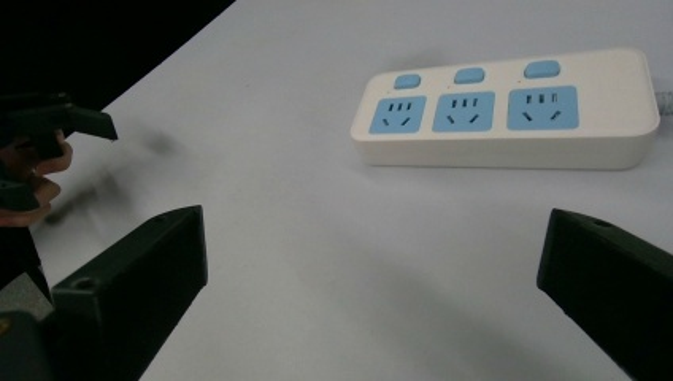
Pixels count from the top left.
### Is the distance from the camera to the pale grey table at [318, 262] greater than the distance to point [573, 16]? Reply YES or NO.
NO

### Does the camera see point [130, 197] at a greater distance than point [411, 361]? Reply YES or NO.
YES

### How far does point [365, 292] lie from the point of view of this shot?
7.8 in

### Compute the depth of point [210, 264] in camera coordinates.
10.0 in

